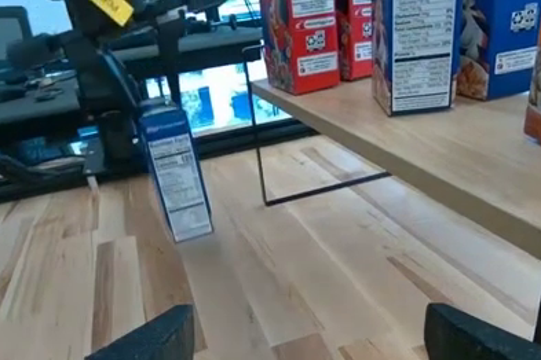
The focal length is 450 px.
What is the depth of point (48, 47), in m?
0.359
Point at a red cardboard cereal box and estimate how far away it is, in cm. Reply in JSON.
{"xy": [299, 17], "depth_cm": 35.6}
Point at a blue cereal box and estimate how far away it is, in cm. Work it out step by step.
Location: (171, 153)
Edges: (157, 99), (192, 236)
Span in the image = √((192 - 157)² + (236 - 99)²) = 141 px
Actual span ≈ 12.9 cm
Distance from the camera = focal length × actual span / span in the image = 450 × 12.9 / 141 = 41.2 cm
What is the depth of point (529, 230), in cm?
15.9
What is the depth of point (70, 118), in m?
0.995
